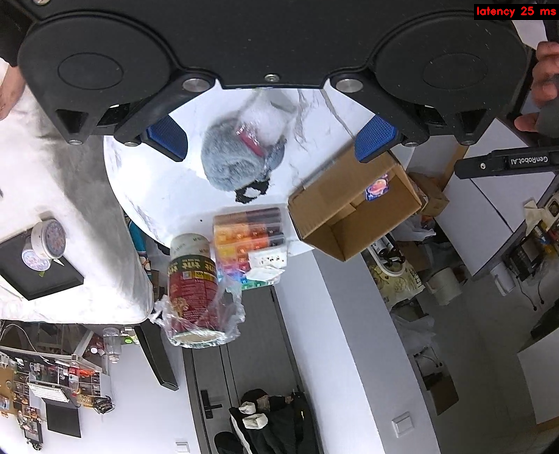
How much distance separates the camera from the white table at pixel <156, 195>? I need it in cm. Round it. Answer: Depth: 41 cm.
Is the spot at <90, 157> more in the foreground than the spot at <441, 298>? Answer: yes
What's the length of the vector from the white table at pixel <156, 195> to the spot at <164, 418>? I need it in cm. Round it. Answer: Approximately 172 cm.
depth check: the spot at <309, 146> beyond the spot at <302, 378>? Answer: no
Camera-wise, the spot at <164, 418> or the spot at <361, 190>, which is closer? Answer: Should be the spot at <361, 190>.
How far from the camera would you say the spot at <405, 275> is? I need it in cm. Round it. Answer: Looks like 119 cm.
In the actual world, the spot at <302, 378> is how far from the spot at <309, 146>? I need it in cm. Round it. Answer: They're about 169 cm apart.
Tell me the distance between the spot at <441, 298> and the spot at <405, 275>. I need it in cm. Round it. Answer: About 83 cm, straight-line.
